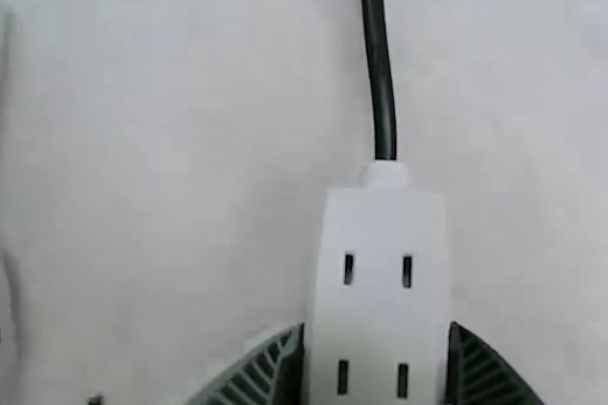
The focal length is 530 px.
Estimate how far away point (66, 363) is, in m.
0.163
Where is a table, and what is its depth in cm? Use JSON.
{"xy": [591, 142], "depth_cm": 13.7}
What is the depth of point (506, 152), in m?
0.139
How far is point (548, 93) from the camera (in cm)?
13.3
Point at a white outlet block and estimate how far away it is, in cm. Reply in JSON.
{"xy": [377, 283], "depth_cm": 11.4}
